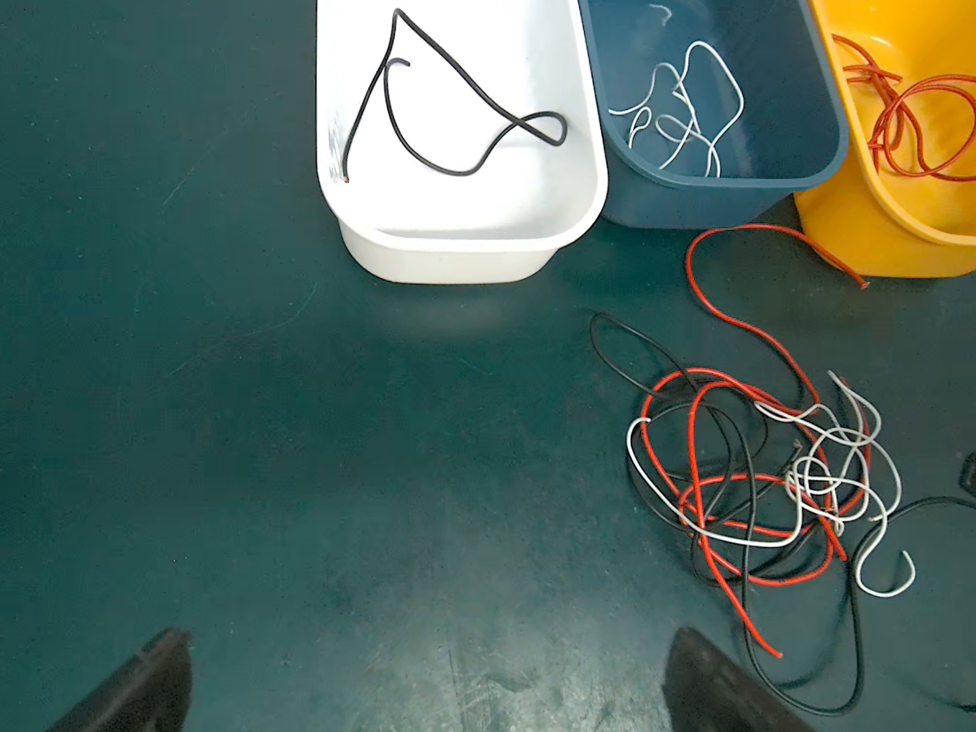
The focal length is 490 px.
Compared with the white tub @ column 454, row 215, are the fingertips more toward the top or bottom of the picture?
bottom
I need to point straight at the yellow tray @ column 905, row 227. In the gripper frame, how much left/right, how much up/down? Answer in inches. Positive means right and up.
[11.8, 1.4]
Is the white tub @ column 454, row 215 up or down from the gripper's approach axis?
up
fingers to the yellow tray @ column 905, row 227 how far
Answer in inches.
15.2
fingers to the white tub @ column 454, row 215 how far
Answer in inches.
11.4
